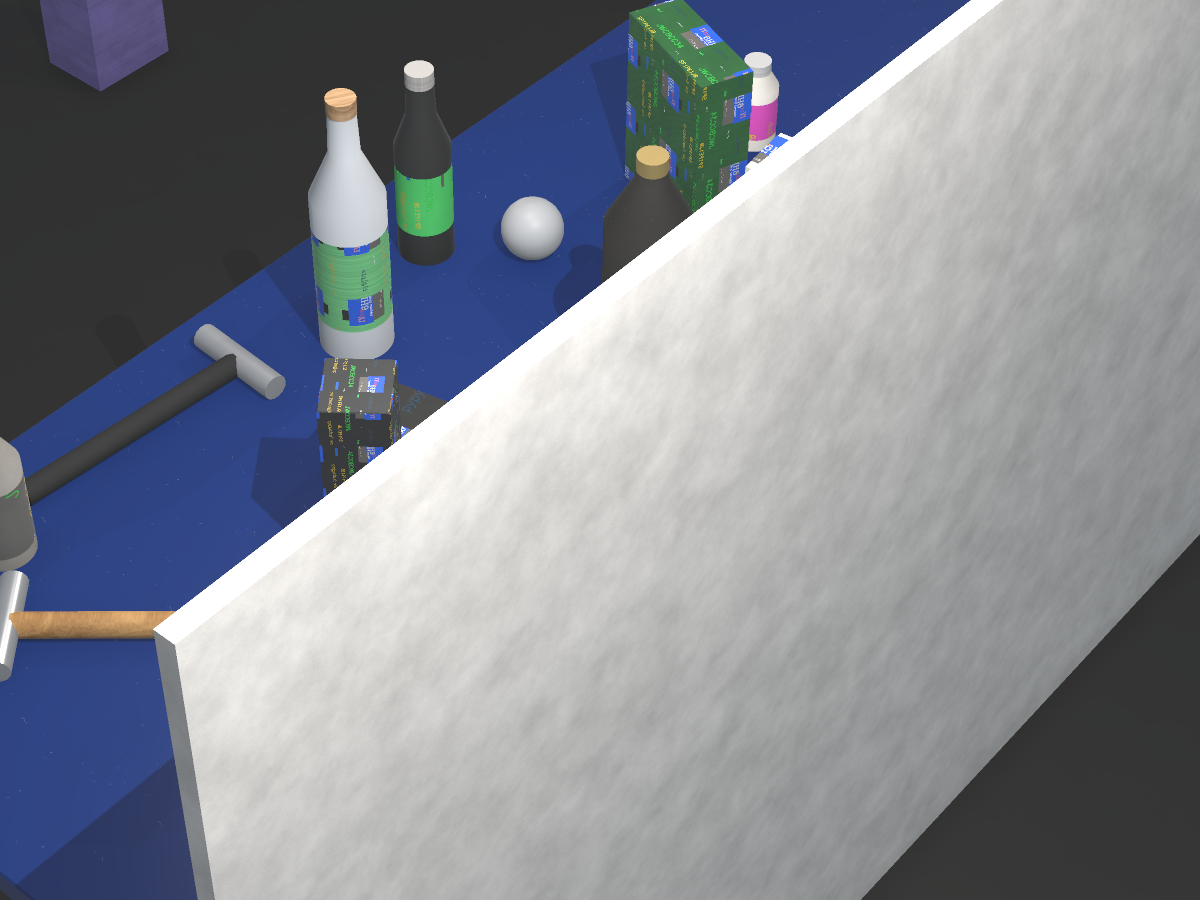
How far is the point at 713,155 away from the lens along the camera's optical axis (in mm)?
2585

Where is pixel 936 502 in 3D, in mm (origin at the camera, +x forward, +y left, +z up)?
(2541, -341, -53)

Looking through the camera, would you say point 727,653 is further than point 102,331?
No

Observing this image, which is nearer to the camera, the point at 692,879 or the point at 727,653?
the point at 727,653

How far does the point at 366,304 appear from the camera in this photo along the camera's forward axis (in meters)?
2.483

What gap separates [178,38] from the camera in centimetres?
420.5

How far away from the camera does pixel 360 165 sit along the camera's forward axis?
2.392 m

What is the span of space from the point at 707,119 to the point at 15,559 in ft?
2.680

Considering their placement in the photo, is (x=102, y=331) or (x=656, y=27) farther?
(x=102, y=331)

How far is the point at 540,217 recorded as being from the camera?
8.548 ft

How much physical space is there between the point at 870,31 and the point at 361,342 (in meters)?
0.812

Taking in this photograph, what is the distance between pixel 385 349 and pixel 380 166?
4.826ft

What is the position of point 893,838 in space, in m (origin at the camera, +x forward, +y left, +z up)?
(2.963, -0.347, -0.460)

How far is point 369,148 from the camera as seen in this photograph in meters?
3.998

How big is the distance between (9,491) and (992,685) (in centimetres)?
126.1

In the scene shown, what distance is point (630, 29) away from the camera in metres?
2.617

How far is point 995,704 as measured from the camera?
3.034 m
